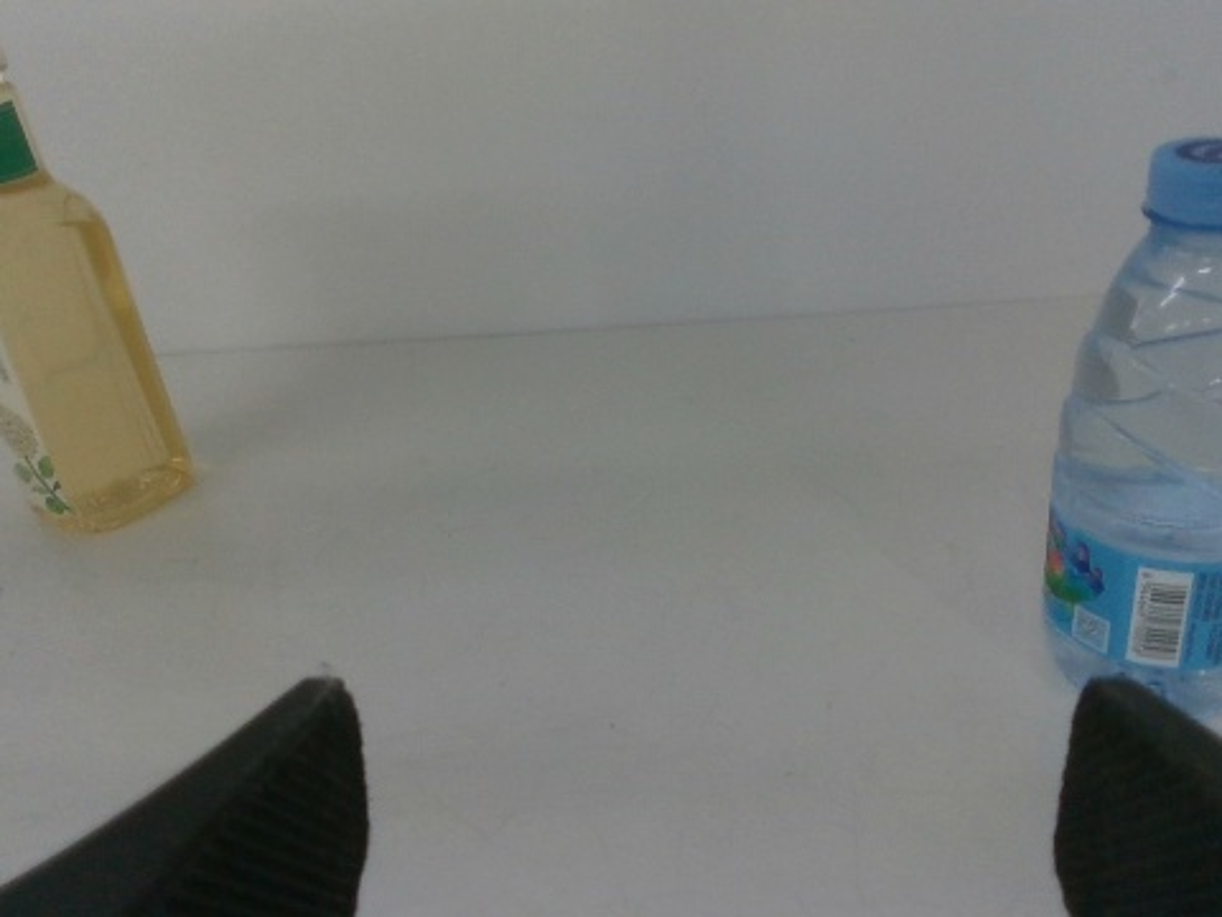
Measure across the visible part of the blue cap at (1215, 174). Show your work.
Real span ≈ 2.2 cm
Edge pixels: (1215, 138), (1215, 227)
Apparent span = 227 − 138 = 89 px
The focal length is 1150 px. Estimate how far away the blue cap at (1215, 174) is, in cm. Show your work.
Distance from the camera = focal length × real span / apparent span = 1150 × 2.2 / 89 = 28.4 cm
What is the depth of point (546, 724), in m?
0.36
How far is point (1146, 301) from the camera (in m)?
0.29
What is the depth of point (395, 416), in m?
0.57
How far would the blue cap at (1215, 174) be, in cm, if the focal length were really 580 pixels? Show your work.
Distance from the camera = focal length × real span / apparent span = 580 × 2.2 / 89 = 14.3 cm
